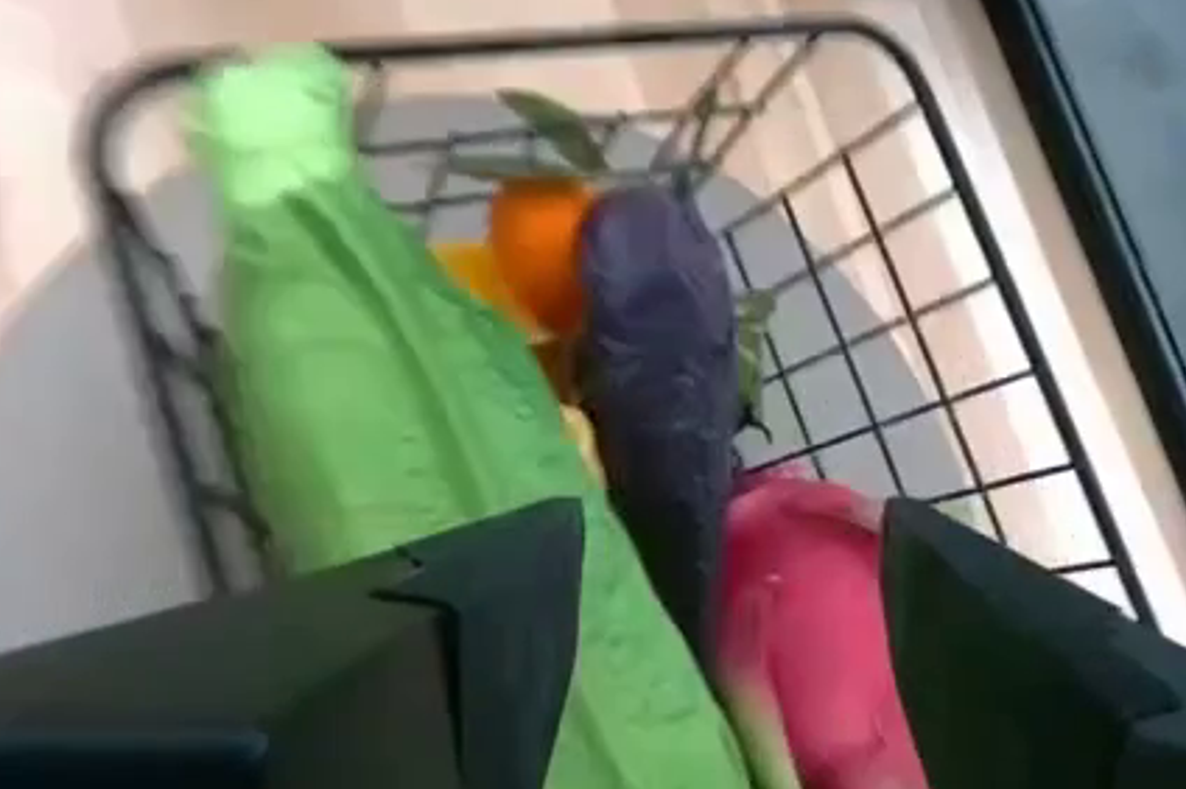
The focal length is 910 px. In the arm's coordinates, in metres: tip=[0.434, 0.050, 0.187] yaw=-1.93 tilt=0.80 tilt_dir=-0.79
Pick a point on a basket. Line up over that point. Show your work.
Basket: at (798, 132)
Going straight down, the gripper lands at: (401, 678)
Error right in the image: about 0.173 m
Error up in the image: about 0.262 m
Image right, in the arm's axes = (cos(yaw), sin(yaw)) = (cos(-1.93), sin(-1.93)) = (-0.352, -0.936)
Image up, in the arm's axes = (-sin(yaw), cos(yaw)) = (0.936, -0.352)
Move = error right * image right + error up * image up = 0.173 * (-0.352, -0.936) + 0.262 * (0.936, -0.352) = (0.184, -0.254) m
Target = tip + move = (0.434, 0.050) + (0.184, -0.254) = (0.618, -0.204) m
Distance to move = sqrt(0.184^2 + (-0.254)^2) = 0.314 m
Lined up to begin with (within 0.02 m)? 0.314 >= 0.02, so no
